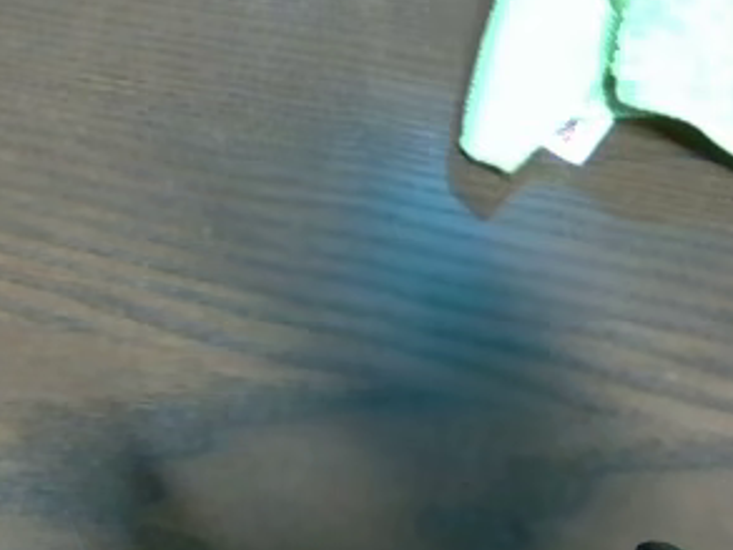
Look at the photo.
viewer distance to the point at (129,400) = 7.7 in
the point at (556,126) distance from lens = 9.9 in
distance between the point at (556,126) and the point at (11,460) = 7.0 in
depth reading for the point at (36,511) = 7.1 in
